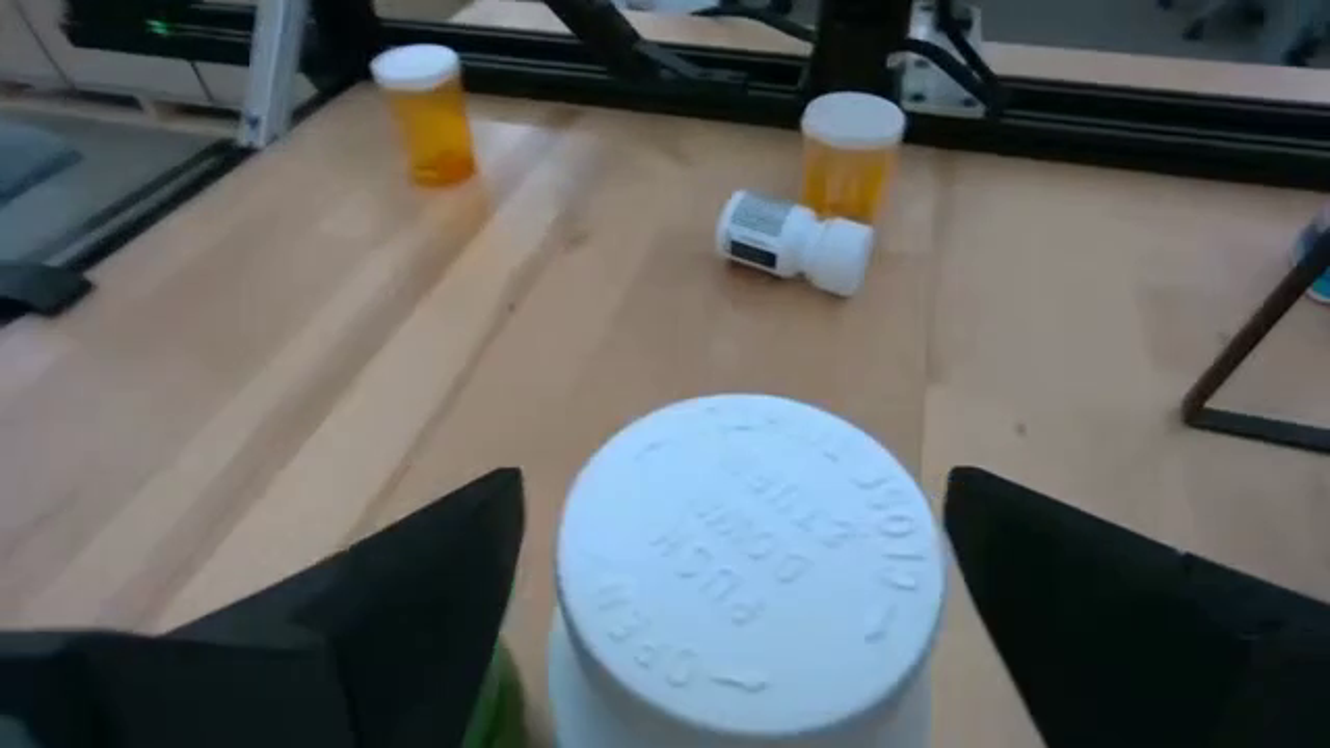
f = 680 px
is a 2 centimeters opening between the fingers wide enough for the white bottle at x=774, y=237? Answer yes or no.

No

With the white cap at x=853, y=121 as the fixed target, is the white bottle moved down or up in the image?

up

